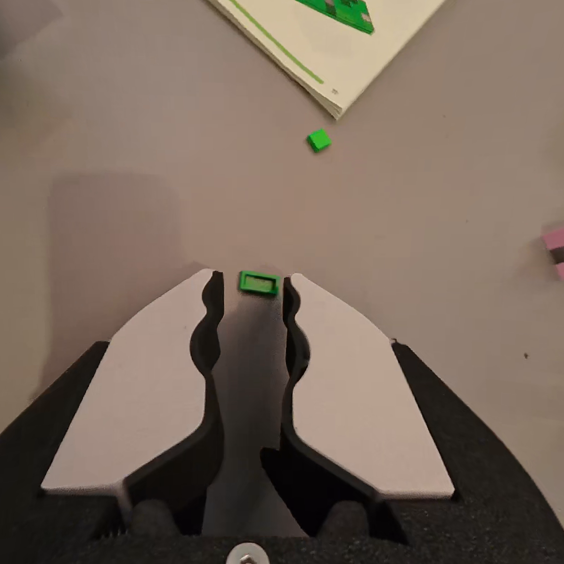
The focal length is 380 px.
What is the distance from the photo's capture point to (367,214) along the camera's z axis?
17.6 cm

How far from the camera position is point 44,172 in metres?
0.14

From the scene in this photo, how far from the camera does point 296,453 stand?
6.8 centimetres

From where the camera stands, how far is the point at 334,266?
0.17 m

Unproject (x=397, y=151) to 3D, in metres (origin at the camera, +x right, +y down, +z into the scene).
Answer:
(0.053, -0.061, 0.188)

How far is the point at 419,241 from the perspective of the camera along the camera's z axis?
181 millimetres

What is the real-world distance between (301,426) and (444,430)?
27 millimetres

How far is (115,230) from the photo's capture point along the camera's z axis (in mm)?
141

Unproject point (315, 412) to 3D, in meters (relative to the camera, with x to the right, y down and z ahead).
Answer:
(0.006, 0.026, 0.075)

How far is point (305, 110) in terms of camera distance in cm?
17.8

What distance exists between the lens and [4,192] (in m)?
0.13

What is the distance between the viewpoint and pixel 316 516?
137mm

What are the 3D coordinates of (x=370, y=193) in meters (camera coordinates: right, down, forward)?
(0.039, -0.039, 0.179)
